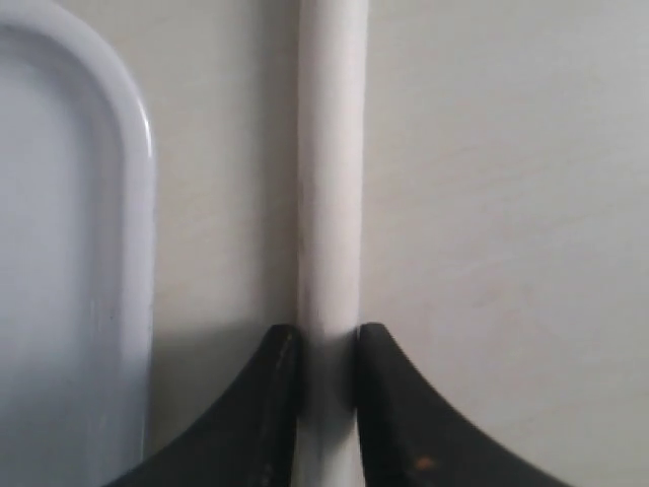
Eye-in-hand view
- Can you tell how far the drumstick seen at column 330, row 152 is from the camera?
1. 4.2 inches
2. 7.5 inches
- 1. 4.2 inches
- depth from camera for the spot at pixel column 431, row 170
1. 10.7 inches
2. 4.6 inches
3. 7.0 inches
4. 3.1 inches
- 2. 4.6 inches
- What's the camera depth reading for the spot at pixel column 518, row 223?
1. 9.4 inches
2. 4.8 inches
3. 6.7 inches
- 2. 4.8 inches
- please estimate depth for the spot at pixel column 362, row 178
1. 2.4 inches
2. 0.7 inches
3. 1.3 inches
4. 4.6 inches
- 4. 4.6 inches
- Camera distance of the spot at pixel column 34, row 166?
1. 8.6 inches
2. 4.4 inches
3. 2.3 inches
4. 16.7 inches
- 2. 4.4 inches
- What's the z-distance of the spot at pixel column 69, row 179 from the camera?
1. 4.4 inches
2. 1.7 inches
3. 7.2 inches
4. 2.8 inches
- 1. 4.4 inches
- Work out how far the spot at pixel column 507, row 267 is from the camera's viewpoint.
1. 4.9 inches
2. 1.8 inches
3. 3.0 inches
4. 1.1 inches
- 1. 4.9 inches
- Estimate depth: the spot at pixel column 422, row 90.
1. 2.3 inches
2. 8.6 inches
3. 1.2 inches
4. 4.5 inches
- 4. 4.5 inches
